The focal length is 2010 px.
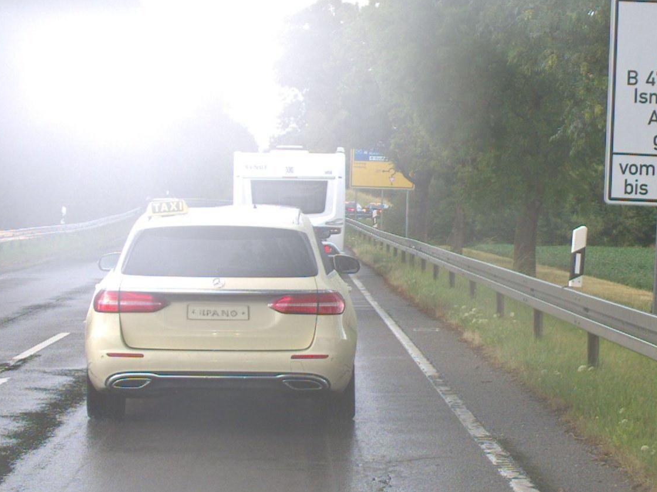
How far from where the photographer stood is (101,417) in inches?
505

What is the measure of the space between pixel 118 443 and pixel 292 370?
1.20 meters

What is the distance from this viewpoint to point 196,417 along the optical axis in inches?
502

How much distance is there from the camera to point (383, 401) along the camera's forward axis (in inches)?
607

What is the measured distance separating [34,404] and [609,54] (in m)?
13.4

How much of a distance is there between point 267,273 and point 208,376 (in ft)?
2.52

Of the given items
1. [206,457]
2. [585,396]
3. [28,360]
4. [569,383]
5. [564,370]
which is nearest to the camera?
[206,457]

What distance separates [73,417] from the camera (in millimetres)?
12677

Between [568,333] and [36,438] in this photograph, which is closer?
[36,438]

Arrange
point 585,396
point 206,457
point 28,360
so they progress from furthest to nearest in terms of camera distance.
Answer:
point 28,360 → point 585,396 → point 206,457

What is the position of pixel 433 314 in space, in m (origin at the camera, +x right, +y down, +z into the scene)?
(1.41, 0.93, 27.22)

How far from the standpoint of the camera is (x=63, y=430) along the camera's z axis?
510 inches

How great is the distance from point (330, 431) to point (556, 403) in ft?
9.46

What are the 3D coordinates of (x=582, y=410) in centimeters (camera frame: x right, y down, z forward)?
(182, 117, 1445)

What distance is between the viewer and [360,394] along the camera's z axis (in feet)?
43.5

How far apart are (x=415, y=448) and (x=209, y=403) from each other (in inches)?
53.3

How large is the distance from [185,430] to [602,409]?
287 cm

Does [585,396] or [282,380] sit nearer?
[282,380]

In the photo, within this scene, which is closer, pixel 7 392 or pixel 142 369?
pixel 142 369

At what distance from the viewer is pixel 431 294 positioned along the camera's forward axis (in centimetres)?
3185

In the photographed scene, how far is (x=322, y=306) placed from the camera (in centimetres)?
1286

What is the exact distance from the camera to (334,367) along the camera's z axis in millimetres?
12753

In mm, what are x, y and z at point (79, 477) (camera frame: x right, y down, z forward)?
(-1352, 1248, 10923)
